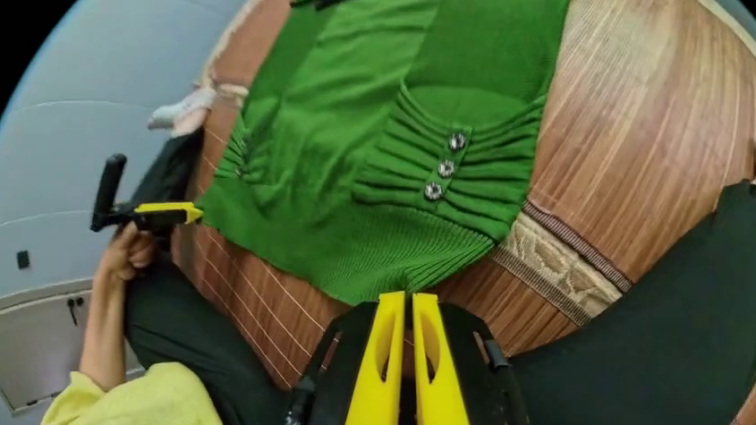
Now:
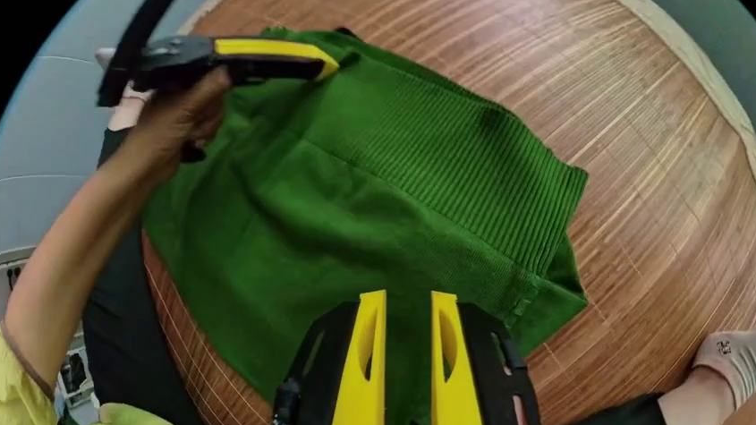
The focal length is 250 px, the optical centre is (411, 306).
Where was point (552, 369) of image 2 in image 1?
[608, 133]
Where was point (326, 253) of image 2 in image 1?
[388, 96]
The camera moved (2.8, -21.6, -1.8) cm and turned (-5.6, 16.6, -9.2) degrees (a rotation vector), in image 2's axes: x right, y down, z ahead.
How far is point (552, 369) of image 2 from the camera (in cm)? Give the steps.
Same point in image 1: (608, 133)
Lens distortion: too large to triangulate
Estimated depth ≈ 21.5 cm
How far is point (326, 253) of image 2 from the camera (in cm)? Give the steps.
Same point in image 1: (388, 96)
Lens distortion: too large to triangulate
Estimated depth ≈ 20.6 cm
